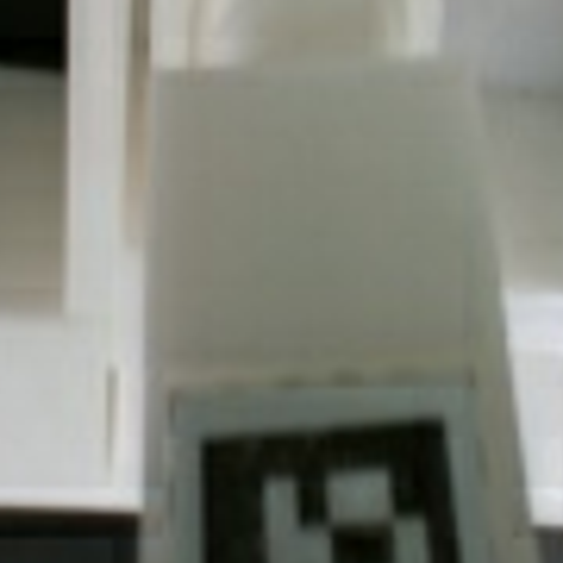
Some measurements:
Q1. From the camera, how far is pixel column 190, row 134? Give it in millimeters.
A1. 89 millimeters.

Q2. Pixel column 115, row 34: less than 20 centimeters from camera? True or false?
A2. True.

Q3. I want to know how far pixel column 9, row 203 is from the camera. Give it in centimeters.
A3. 13.9 centimeters.

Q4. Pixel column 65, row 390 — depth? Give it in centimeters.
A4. 13.6 centimeters.

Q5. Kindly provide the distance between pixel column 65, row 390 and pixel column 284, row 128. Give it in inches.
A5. 2.3 inches.

